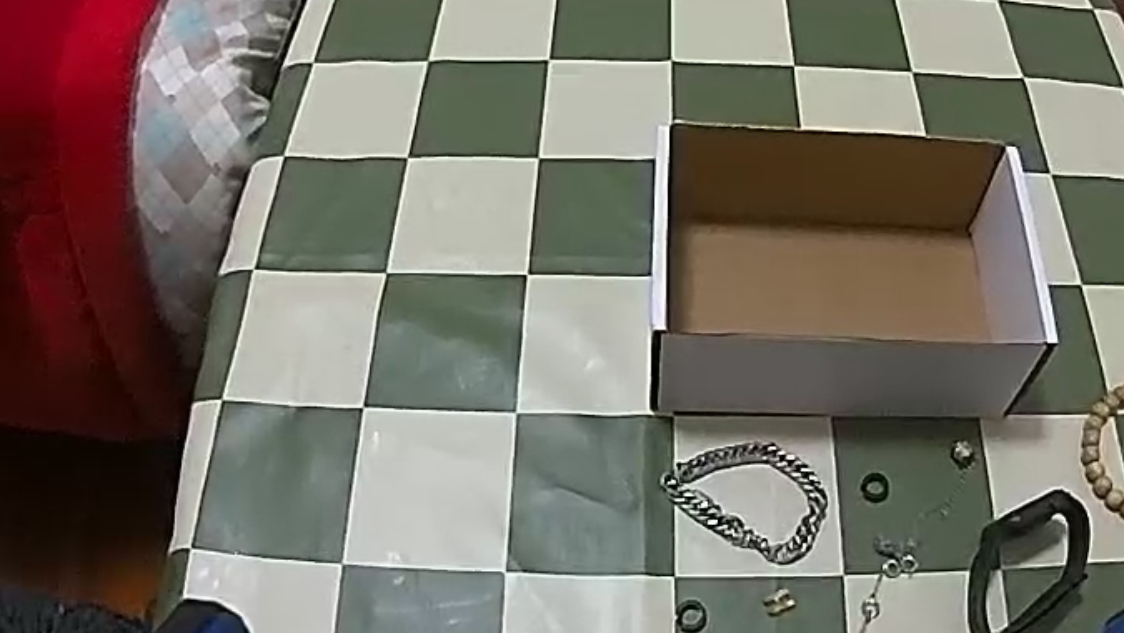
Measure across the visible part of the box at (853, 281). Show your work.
Real size ≈ 14.0 cm
Edge pixels: (851, 413), (857, 133)
Apparent size = √((857 − 851)² + (413 − 133)²) = 280 px
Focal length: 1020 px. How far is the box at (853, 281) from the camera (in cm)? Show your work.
Distance = focal length × real size / apparent size = 1020 × 14.0 / 280 = 51.0 cm
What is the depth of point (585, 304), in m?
0.519
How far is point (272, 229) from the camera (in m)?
0.537
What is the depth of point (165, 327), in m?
0.642
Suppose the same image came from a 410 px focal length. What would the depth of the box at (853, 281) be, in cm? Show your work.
Distance = focal length × real size / apparent size = 410 × 14.0 / 280 = 20.5 cm
